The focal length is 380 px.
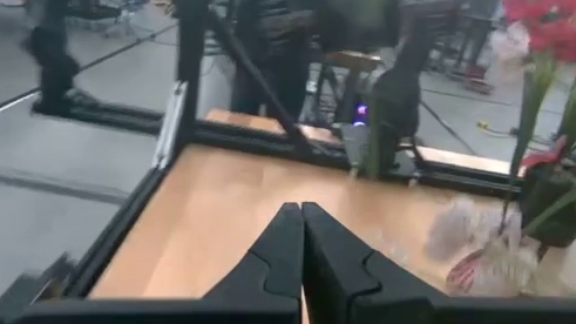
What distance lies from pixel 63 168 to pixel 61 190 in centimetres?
22.3

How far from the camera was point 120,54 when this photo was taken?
12.600 ft

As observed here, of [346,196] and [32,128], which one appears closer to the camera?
[346,196]

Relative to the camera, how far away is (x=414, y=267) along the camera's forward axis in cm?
48.5

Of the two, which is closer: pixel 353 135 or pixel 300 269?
pixel 300 269

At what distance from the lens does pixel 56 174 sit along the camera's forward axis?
1.883 metres

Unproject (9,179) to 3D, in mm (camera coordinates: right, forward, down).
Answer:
(-1353, 1771, 83)

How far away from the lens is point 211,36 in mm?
601

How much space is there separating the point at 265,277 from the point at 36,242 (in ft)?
5.679

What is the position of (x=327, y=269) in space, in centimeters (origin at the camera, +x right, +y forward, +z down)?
(0.8, 7.4, 2.1)

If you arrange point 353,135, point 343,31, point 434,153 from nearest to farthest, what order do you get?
point 343,31, point 353,135, point 434,153

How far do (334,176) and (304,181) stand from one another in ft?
0.213

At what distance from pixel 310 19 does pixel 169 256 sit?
28.9 cm

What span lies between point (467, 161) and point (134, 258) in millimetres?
688

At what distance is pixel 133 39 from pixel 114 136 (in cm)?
249.2

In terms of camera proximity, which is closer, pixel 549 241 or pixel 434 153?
pixel 549 241

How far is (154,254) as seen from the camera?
0.418 metres

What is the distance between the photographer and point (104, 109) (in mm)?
683

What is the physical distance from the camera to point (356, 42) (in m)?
0.365

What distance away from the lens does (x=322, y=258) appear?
3.09 inches

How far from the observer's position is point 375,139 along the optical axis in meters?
0.651

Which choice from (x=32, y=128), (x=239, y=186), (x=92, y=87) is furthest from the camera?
(x=92, y=87)

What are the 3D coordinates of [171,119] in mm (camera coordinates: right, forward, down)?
(-188, 607, -70)
